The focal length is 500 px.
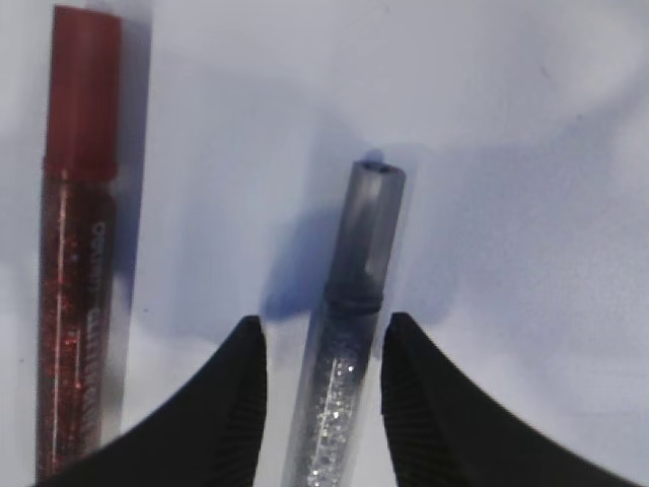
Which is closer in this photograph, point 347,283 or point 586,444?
point 347,283

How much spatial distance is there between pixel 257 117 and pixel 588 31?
0.072 m

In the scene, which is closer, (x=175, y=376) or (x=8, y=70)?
(x=8, y=70)

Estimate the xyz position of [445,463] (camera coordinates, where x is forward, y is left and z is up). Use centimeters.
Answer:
(6.9, -1.6, -3.3)

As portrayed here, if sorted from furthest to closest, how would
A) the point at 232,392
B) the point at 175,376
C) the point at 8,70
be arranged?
1. the point at 175,376
2. the point at 8,70
3. the point at 232,392

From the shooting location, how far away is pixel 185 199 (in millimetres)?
115

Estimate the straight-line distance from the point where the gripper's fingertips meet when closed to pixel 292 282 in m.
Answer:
0.013

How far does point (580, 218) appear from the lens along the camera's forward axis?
4.67 inches

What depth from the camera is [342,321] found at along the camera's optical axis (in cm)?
11.3

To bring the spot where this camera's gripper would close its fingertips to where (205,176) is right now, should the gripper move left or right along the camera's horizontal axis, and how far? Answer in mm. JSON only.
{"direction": "left", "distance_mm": 26}

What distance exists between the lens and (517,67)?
0.107 m

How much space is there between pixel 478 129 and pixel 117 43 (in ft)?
0.253

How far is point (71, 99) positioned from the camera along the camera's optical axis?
0.097 meters

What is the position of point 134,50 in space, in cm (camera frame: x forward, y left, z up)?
(10.4, 4.0, 3.6)

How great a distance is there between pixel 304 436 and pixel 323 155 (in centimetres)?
7.0

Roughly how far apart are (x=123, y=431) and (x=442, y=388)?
3.74 inches

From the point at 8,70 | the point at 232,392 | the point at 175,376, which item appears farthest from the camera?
the point at 175,376

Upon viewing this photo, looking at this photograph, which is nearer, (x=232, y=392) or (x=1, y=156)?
(x=232, y=392)

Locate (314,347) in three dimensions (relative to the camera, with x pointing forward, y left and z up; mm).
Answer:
(122, 3, -30)

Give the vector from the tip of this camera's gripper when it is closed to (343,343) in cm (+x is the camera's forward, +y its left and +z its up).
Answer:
(-0.6, -0.5, -0.2)

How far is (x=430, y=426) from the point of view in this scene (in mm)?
78

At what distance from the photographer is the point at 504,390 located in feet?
0.441

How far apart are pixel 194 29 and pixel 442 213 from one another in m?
0.068

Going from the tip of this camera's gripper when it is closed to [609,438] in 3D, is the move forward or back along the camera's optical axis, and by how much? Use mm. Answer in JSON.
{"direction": "forward", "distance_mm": 20}

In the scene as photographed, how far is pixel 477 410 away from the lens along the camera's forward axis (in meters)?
0.078

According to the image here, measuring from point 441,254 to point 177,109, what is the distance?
6.9 cm

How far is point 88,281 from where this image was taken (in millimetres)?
109
